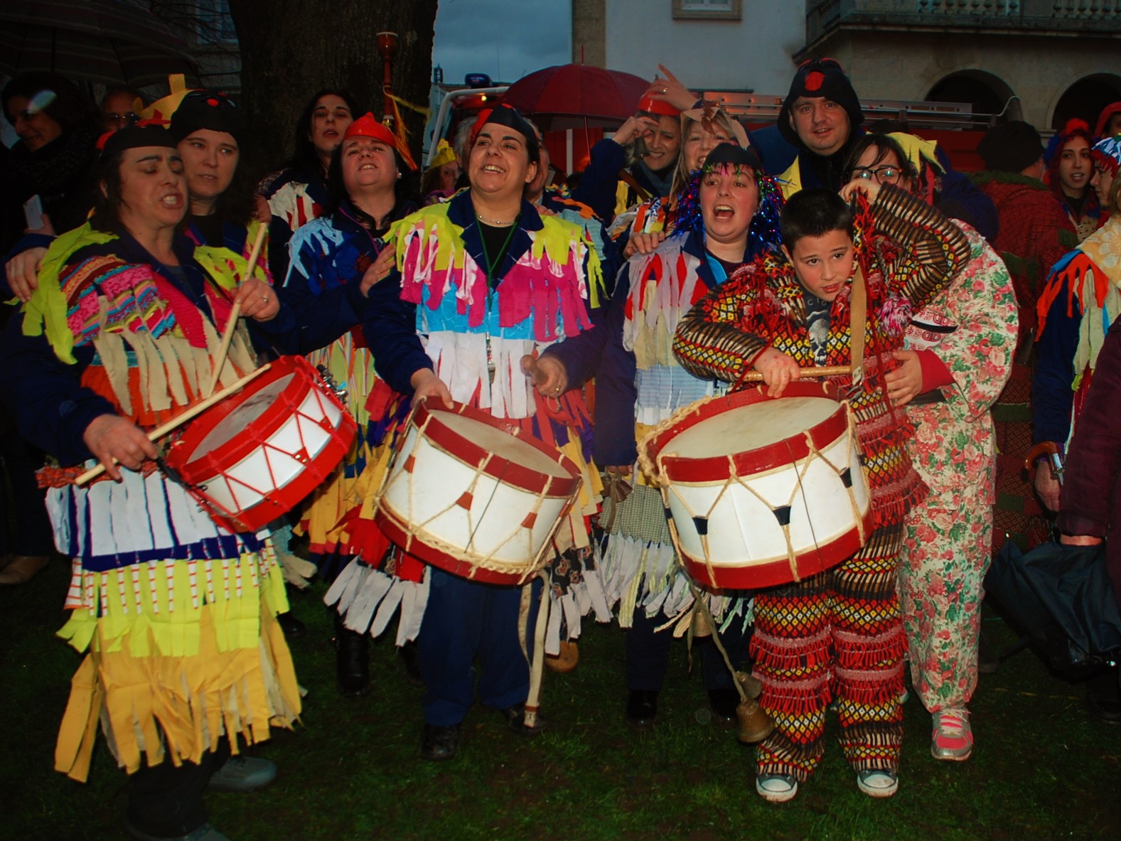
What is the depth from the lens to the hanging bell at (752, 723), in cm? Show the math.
Opposite edges: (754, 699), (754, 744)
Actual size parallel to the image plane ≈ 14.5 cm
Size in pixels = 744 - 699 = 45 px
Focal length ≈ 900 px
Distance from the camera = focal length × actual size / size in pixels = 900 × 14.5 / 45 = 290.0 cm
